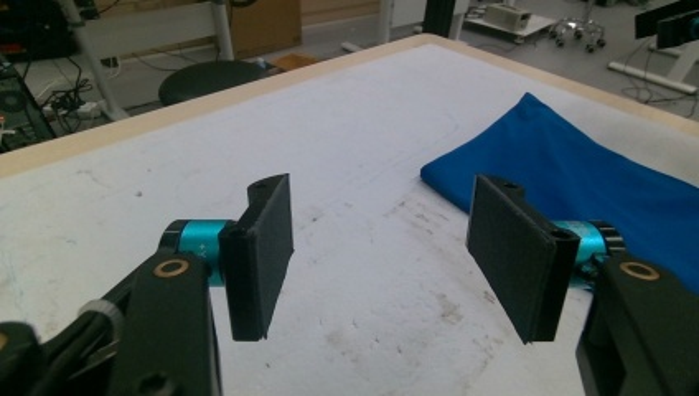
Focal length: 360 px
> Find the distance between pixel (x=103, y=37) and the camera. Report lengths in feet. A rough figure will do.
Close to 5 ft.
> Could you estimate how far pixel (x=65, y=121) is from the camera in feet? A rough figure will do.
That's 5 ft.
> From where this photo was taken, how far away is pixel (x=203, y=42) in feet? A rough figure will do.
It's 7 ft away.
